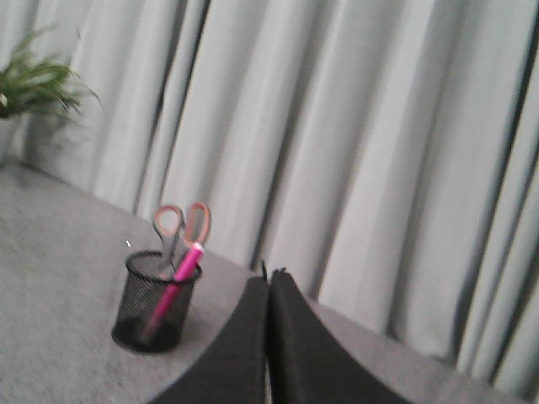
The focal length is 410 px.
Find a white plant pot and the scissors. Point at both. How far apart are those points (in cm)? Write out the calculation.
White plant pot: at (8, 125), depth ≈ 104.7 cm
Scissors: at (174, 250), depth ≈ 52.7 cm
Offset in the image plane ≈ 59.1 cm
Depth offset = 104.7 - 52.7 = 52.0 cm
Straight-line distance = sqrt(offset in the image plane^2 + depth offset^2) = sqrt(59.1^2 + 52.0^2) = 78.7 cm
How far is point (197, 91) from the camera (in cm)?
86.7
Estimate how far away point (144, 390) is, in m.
0.413
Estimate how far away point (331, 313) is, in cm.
71.1
